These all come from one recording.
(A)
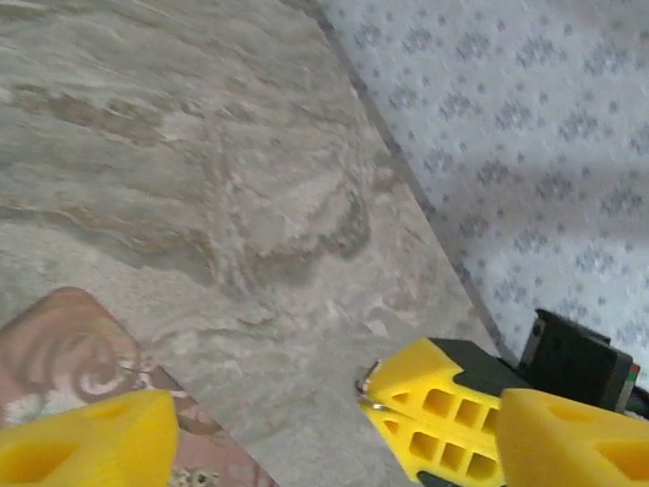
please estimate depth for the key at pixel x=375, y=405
0.191 meters
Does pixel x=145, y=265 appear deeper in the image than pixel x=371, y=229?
no
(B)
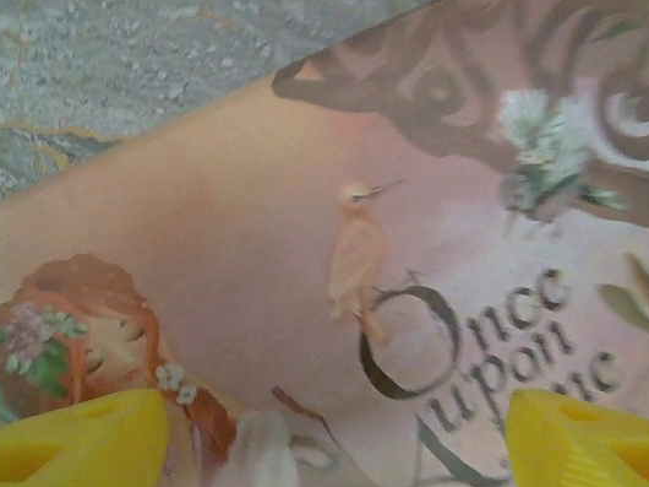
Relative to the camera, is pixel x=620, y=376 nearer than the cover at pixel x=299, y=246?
no
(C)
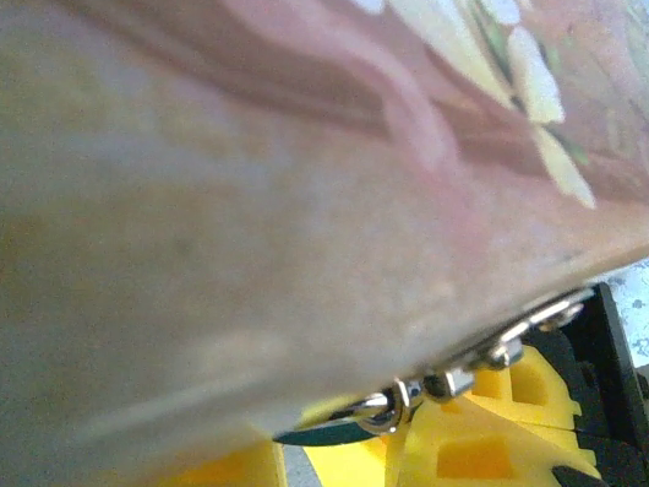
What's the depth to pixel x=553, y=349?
0.128 meters
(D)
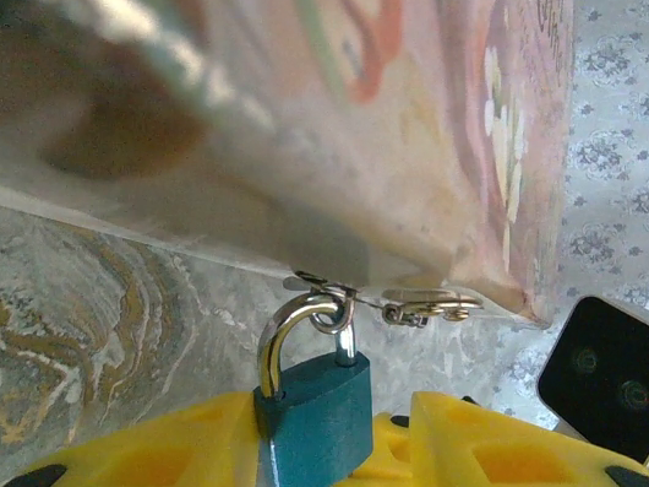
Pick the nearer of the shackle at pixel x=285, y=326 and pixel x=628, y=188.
the shackle at pixel x=285, y=326
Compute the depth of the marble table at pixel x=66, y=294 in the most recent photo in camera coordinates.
0.104 meters
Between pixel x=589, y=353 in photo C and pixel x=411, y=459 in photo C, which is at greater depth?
pixel x=589, y=353 in photo C
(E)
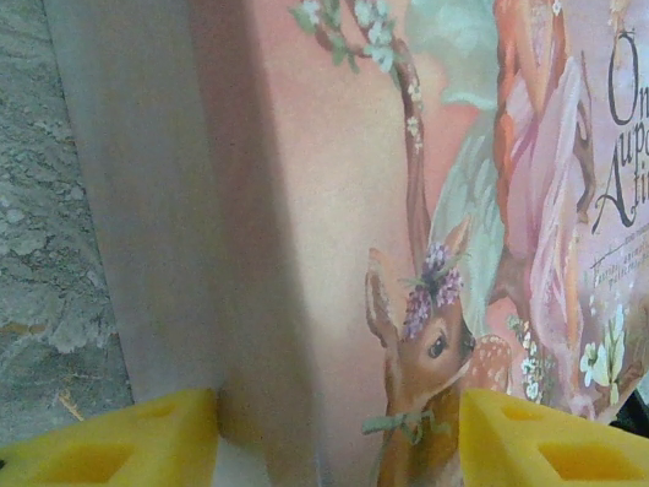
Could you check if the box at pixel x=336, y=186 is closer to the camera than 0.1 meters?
yes
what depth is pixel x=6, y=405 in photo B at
0.095 meters
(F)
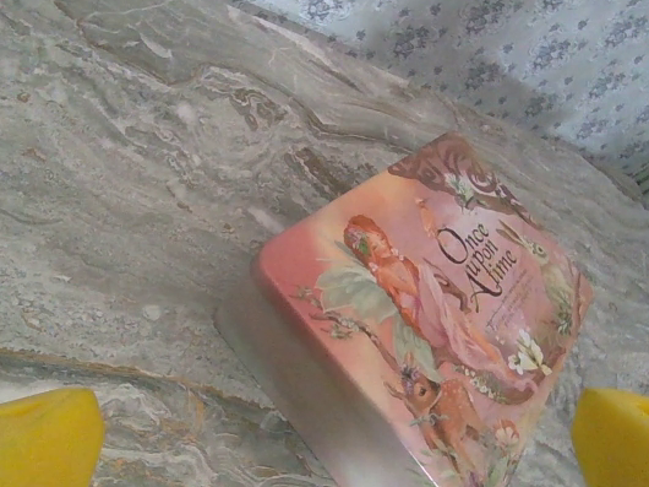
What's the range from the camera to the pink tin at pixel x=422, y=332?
0.274 meters
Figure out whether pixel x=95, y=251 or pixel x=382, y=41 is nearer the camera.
pixel x=95, y=251
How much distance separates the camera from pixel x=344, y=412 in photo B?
0.112 meters
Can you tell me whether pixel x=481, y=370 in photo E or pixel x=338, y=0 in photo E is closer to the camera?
pixel x=338, y=0 in photo E
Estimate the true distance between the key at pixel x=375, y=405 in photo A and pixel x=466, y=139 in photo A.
0.606 meters
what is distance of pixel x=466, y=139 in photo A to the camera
0.722 meters
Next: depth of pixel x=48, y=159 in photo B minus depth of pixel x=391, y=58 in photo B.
0.063 meters
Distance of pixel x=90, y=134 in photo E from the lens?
0.108 meters
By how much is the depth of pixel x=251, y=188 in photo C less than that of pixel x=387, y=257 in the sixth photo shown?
0.247 meters
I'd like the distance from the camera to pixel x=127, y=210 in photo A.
0.379 meters
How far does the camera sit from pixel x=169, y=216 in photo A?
0.404 meters
